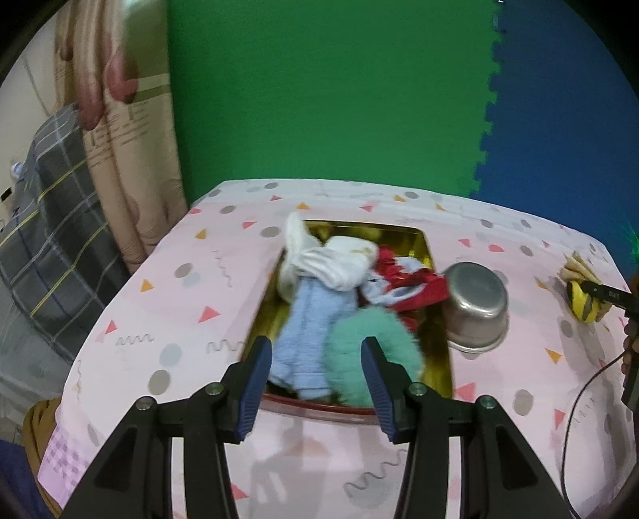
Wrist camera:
The blue sock at pixel (x=316, y=315) has a depth from the camera of 7.9 inches.
The gold tin at pixel (x=423, y=248) has a depth from the camera of 11.4 inches.
The steel bowl at pixel (x=475, y=306) has a depth from the camera of 8.7 inches.
The spot at (x=467, y=163) has a depth from the camera of 17.1 inches.
The spot at (x=389, y=395) has a depth from the camera of 2.9 inches.
The spot at (x=262, y=364) has a depth from the camera of 4.0 inches.
